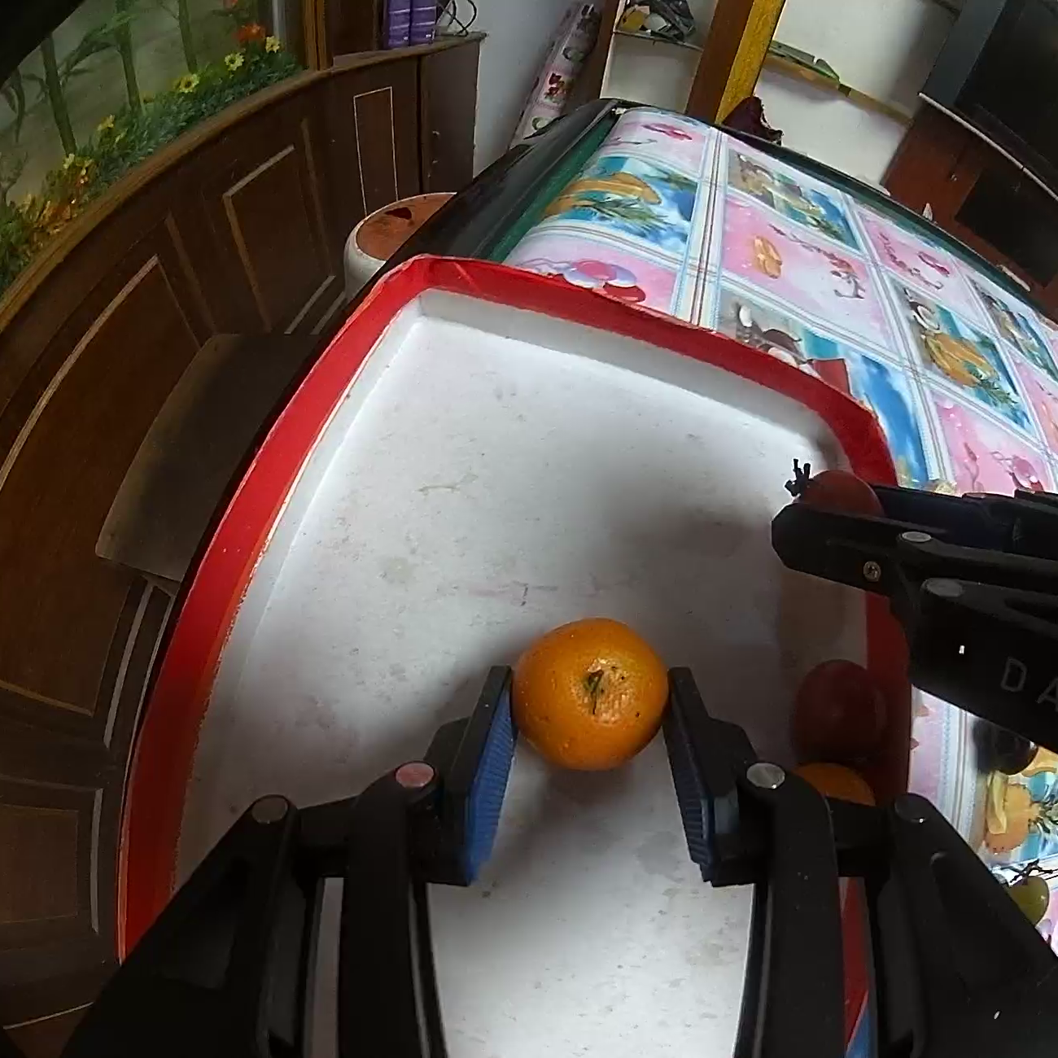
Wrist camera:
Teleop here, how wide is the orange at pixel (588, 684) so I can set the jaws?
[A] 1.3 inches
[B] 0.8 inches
[A]
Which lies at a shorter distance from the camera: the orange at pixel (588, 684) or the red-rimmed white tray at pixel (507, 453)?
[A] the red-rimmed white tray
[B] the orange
[B]
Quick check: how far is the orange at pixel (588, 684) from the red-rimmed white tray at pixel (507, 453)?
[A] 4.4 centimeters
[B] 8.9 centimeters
[B]
